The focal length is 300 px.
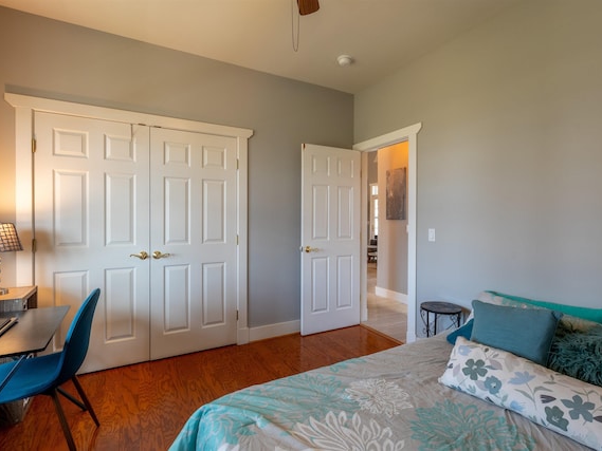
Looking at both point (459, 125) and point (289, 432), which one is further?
point (459, 125)

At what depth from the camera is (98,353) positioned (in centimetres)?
258

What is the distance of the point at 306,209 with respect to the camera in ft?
10.8

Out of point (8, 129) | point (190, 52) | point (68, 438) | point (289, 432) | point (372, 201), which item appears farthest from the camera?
point (372, 201)

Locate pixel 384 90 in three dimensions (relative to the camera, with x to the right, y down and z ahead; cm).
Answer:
(90, -145, 324)

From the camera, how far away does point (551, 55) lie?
6.24 ft

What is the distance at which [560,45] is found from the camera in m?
1.86

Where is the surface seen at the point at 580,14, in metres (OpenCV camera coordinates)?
(1.68, -1.27, 1.78)

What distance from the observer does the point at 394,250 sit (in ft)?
15.6

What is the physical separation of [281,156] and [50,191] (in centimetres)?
201

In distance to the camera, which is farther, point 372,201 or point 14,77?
point 372,201

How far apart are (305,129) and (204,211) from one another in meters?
1.45

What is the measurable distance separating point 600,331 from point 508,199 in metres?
1.02

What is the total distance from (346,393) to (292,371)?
1403 millimetres

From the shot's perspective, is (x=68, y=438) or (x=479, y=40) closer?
(x=68, y=438)

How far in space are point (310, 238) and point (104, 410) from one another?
2185 mm

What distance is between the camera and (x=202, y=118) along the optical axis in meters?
2.93

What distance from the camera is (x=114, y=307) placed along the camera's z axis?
2618mm

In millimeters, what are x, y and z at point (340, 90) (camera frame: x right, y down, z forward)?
(469, -1607, 3596)

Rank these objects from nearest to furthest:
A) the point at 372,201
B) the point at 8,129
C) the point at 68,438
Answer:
the point at 68,438 < the point at 8,129 < the point at 372,201

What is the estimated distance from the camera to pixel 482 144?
2304mm

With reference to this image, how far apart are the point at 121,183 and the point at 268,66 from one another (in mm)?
1781

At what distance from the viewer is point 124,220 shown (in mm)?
2636
